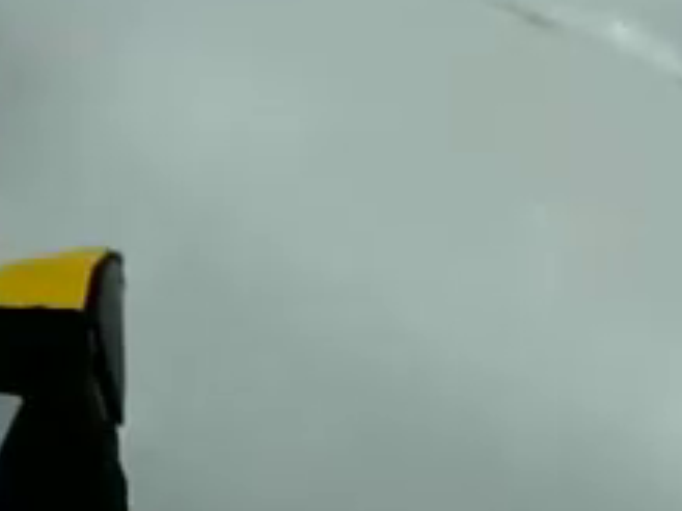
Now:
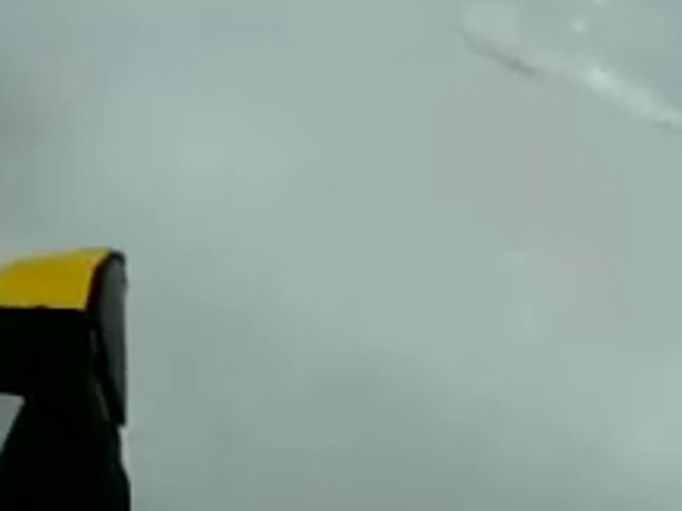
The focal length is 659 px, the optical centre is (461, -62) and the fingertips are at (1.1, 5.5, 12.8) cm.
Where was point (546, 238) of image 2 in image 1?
[563, 199]
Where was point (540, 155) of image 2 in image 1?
[559, 113]
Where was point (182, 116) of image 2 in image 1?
[190, 72]
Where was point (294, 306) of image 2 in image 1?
[304, 271]
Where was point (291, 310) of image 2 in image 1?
[301, 274]
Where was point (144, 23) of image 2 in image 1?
out of view
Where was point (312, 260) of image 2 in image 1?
[323, 221]
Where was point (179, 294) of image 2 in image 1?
[188, 257]
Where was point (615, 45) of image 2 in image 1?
[636, 1]
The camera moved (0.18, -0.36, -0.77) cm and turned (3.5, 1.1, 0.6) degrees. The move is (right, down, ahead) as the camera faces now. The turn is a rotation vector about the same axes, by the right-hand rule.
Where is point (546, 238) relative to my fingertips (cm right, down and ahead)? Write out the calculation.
Same point in image 1: (563, 199)
Lens distortion: large, but it has little effect on this depth
Corrected for the turn = (563, 199) rotated by (-3.5, -1.1, -0.6) degrees = (556, 245)
Parallax in x = 556 - 546 = 10 px
Pixels from centre = 556 - 461 = 95 px
Depth = (focal length · move right - pixels from centre · move ahead) / parallax = (659 · 0.18 - 95 · (-0.77)) / 10 = (118.62 - (-73.15)) / 10 = 191.77 / 10 = 19.2 cm
Right of the camera ≈ 2.7 cm
Down from the camera ≈ 9.5 cm
From the fingertips = (right, down, depth) - fingertips = (2.7, 9.5, 19.2) - (1.1, 5.5, 12.8) = (1.6, 4.0, 6.4) cm
Would the fingertips close on that exact spot? no
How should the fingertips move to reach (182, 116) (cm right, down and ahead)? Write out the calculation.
Same point in image 1: (190, 72)
Lens distortion: too large to triangulate
Estimated depth ≈ 23.3 cm
Right of the camera ≈ -10.9 cm
Down from the camera ≈ 6.9 cm
From the fingertips = (right, down, depth) - fingertips = (-10.9, 6.9, 23.3) - (1.1, 5.5, 12.8) = (-12.0, 1.4, 10.5) cm
Would the fingertips close on that exact spot? no
